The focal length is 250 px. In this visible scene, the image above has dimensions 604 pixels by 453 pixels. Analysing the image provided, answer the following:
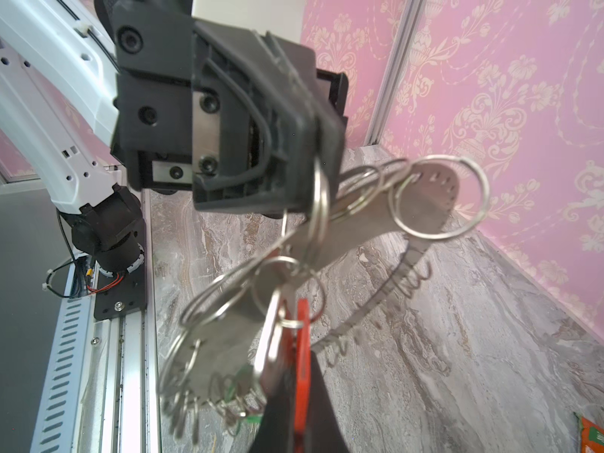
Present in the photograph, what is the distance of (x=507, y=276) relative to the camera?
0.55 m

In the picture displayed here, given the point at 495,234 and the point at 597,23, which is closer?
the point at 597,23

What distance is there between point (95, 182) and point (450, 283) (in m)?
0.62

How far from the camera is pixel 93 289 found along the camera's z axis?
409mm

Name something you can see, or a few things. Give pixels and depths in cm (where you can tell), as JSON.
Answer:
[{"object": "red-tag key", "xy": [301, 353], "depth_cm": 8.0}, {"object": "flat plate", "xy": [423, 208]}]

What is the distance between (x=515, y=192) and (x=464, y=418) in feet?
1.48

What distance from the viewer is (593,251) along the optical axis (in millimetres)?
475

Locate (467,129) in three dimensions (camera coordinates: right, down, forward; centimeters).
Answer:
(41.0, -22.5, 63.5)

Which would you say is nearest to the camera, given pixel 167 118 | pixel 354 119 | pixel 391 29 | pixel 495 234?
pixel 167 118

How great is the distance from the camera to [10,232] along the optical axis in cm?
46.6

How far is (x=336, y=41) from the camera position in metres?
0.67

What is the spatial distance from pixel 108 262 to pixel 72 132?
19.1cm

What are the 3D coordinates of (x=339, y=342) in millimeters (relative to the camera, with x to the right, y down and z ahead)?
(59, 173, 412)

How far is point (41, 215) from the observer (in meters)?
0.50

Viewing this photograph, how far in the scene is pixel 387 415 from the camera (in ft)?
1.16

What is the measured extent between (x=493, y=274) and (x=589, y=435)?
0.26 meters

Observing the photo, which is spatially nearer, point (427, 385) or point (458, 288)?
point (427, 385)

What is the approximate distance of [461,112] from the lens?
641mm
